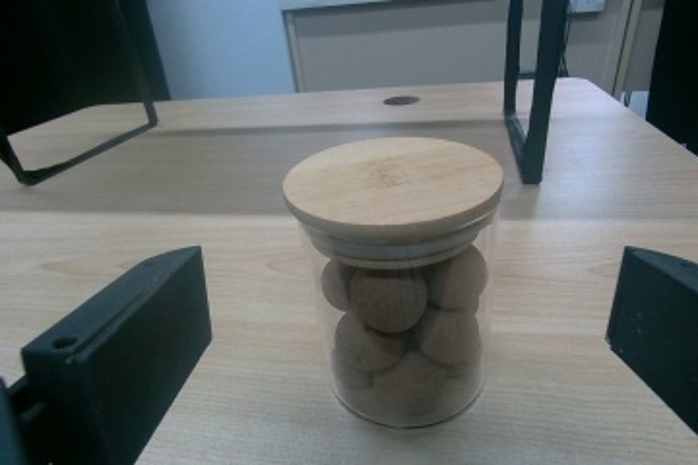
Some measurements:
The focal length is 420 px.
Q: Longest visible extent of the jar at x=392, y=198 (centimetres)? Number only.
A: 11.4
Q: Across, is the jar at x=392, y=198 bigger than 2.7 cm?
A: Yes
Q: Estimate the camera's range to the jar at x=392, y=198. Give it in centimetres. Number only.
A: 13.8
